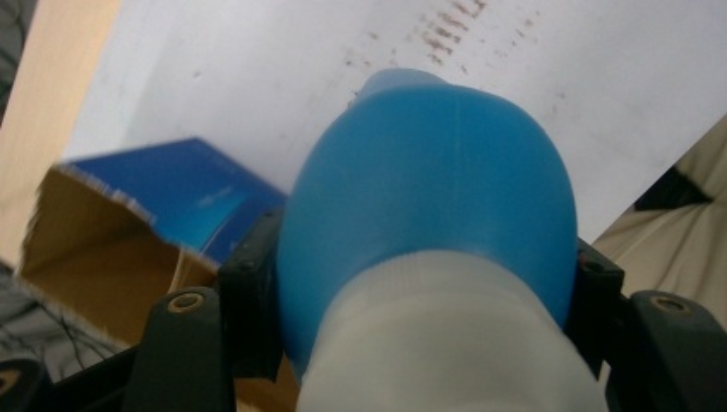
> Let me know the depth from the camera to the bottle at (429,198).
2.7 inches
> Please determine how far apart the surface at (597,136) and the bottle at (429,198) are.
13.4 inches
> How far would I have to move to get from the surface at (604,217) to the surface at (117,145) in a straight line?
19.6 inches
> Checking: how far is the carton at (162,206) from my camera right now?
10.1 inches
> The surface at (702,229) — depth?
18.1 inches
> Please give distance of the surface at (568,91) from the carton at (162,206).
13.5 inches
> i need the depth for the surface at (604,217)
14.0 inches
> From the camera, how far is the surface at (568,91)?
12.9 inches
